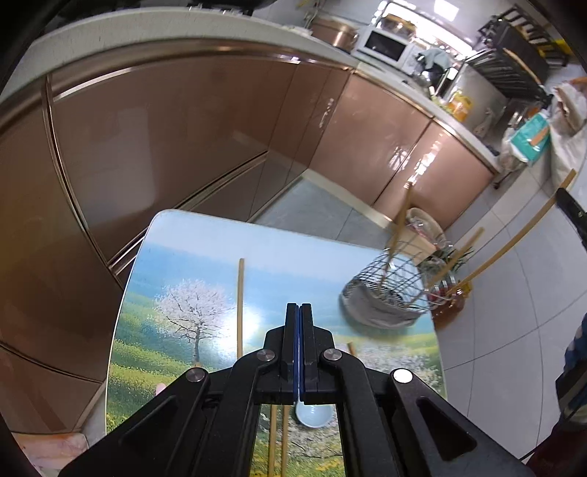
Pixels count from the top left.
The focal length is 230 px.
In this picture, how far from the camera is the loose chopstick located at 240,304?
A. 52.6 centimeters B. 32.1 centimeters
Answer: B. 32.1 centimeters
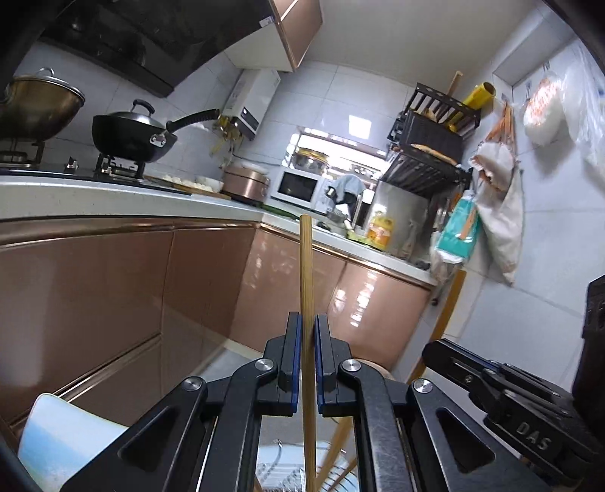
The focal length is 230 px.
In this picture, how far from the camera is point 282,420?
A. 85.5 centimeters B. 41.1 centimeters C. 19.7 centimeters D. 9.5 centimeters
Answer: A. 85.5 centimeters
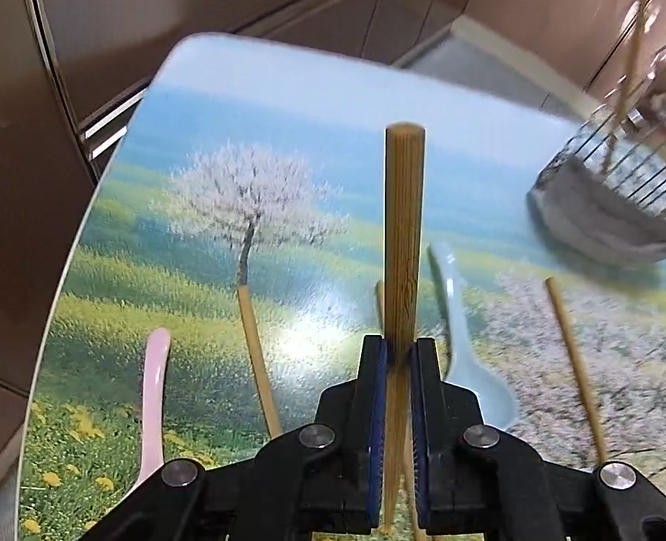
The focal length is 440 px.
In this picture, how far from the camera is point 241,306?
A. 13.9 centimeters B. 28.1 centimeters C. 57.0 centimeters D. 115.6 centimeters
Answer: B. 28.1 centimeters
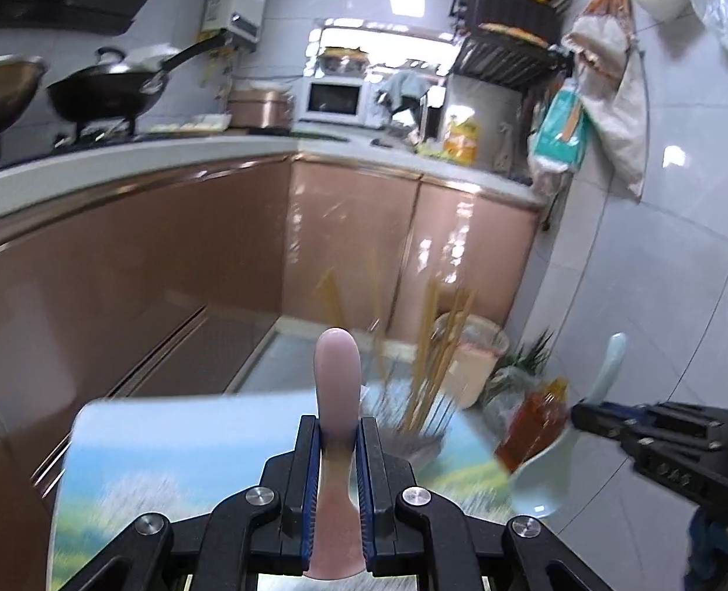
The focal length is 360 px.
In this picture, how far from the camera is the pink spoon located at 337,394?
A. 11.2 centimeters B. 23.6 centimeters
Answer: A. 11.2 centimeters
